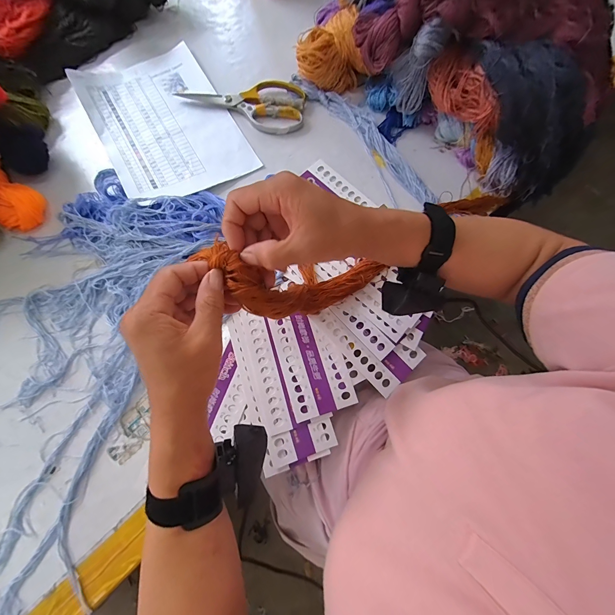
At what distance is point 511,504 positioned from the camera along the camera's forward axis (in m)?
0.162

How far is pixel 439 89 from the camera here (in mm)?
437

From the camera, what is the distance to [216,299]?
0.231m

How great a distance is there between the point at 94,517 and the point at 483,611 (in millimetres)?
413

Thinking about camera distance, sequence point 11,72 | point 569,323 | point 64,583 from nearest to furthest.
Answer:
point 569,323, point 64,583, point 11,72

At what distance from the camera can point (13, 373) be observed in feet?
1.261

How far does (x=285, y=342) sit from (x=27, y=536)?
1.229 ft

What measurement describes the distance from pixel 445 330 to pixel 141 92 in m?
1.095

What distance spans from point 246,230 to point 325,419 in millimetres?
260

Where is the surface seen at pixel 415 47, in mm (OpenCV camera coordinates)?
(149, -360, 405)

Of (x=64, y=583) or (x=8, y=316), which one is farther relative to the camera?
(x=8, y=316)

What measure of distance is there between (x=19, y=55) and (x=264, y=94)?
39.3cm

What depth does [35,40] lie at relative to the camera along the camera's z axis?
0.483m

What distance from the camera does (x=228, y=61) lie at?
0.541 m

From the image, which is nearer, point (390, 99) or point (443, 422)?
point (443, 422)

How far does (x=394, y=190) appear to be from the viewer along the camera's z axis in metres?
0.475

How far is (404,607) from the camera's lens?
168 millimetres

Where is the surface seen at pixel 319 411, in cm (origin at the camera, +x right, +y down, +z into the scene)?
(1.6, 13.5, 38.1)

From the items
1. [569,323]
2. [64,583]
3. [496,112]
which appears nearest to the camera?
[569,323]

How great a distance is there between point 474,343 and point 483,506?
103.9 centimetres

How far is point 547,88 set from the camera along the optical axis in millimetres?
383

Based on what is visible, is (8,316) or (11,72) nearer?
(8,316)

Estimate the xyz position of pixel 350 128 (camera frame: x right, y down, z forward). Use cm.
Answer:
(7.4, -30.9, 50.5)
